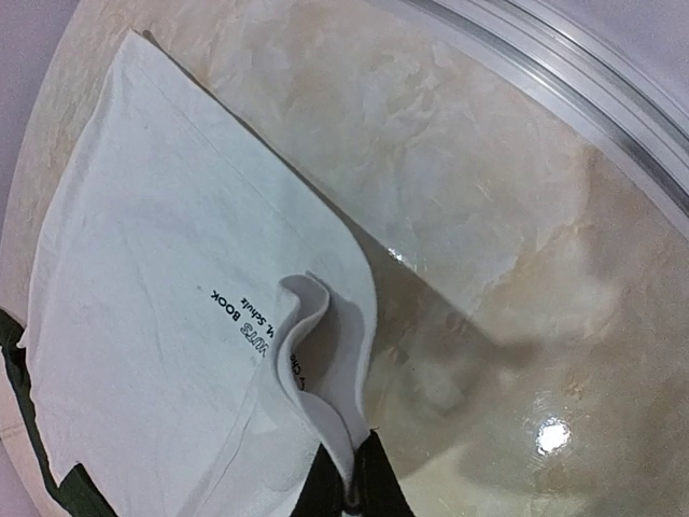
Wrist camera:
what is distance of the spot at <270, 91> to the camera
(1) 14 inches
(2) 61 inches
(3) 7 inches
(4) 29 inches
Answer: 3
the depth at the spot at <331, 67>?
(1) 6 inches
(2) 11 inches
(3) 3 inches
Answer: 1
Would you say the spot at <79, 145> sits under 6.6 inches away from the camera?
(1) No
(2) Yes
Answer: 1
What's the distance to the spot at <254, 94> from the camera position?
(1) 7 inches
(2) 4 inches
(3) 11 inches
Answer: 1
